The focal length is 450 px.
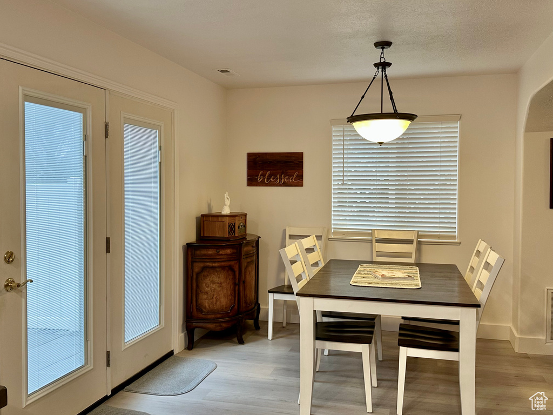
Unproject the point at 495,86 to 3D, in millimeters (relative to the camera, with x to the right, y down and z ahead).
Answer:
(2059, -1135, 4277)

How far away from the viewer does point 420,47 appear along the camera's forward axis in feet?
11.2

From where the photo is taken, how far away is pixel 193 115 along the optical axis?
4230mm

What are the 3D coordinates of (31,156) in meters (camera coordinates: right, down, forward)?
(-1.30, -0.27, 2.41)

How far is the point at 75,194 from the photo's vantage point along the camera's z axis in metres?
2.73

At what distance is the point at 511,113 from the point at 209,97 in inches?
114

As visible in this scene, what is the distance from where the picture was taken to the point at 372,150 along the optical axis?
4.63 meters

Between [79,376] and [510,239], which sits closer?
[79,376]

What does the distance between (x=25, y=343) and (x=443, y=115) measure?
389 centimetres

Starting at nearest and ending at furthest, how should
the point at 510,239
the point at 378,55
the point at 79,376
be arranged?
the point at 79,376, the point at 378,55, the point at 510,239

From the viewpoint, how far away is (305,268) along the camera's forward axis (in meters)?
3.31

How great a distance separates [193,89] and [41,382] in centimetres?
273

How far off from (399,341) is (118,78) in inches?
101

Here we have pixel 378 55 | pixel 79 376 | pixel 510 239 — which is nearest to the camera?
pixel 79 376

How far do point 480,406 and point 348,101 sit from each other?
2988mm

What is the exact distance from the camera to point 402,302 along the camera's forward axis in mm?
2568

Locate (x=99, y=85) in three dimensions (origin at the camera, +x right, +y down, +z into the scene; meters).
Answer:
(-1.14, -0.78, 2.93)

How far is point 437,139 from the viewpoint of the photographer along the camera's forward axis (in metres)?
4.45

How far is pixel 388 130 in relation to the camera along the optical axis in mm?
3045

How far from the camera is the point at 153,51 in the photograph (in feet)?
11.6

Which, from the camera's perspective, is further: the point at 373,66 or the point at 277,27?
the point at 373,66

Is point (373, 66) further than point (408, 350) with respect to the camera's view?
Yes

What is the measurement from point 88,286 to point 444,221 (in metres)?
3.27
